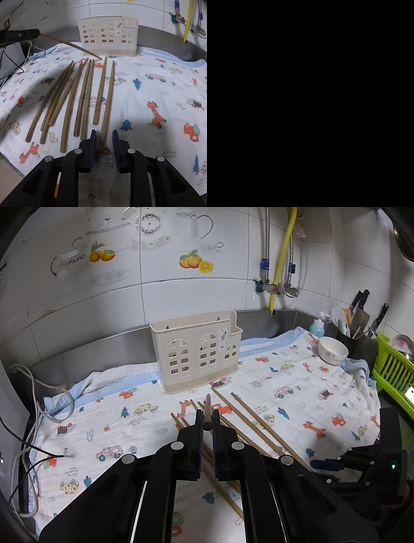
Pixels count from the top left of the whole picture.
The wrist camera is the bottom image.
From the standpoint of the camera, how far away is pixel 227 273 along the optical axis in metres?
0.40

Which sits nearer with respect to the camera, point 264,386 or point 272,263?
point 264,386

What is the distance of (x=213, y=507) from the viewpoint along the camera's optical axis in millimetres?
153

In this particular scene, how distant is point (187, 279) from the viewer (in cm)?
36.3

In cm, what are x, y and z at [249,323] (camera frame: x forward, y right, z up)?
(51.3, 13.7, 17.3)

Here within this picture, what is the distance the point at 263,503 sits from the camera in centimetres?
4.2

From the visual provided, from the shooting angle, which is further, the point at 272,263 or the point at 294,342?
the point at 294,342

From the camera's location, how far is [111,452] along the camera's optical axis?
0.21m

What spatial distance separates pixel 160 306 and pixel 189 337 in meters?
0.17

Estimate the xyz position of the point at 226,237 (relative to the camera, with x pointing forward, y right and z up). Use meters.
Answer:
(0.331, 0.050, 0.394)

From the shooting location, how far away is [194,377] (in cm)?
33.6

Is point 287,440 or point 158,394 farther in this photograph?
point 158,394

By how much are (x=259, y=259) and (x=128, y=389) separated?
22.03 inches

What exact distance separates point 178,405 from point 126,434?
0.12 meters

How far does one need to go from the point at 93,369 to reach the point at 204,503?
0.38 m

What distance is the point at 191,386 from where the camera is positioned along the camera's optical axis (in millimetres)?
347

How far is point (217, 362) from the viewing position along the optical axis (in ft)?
1.14
